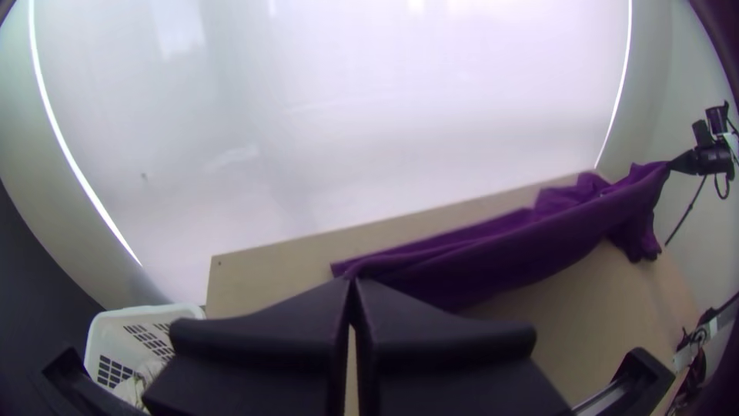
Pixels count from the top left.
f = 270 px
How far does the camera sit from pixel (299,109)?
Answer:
Seen from the camera, pixel (299,109) lies at a depth of 48.3 centimeters.
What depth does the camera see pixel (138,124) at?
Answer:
Looking through the camera, pixel (138,124) is about 39.0 centimeters away.
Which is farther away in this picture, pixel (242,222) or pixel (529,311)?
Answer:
Seen from the camera, of pixel (242,222) and pixel (529,311) the further one is pixel (242,222).
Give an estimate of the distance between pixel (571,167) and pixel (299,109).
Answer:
Pixel (299,109) lies at a distance from pixel (571,167) of about 100.0 centimeters.
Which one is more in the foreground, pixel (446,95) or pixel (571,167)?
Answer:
When pixel (446,95) and pixel (571,167) are compared by distance to the camera, the closer is pixel (446,95).
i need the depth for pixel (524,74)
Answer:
Along the camera's viewing axis, pixel (524,74) is 49.9 centimeters out.
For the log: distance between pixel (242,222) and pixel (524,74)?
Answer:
Pixel (524,74) lies at a distance from pixel (242,222) of about 82.0 centimeters.
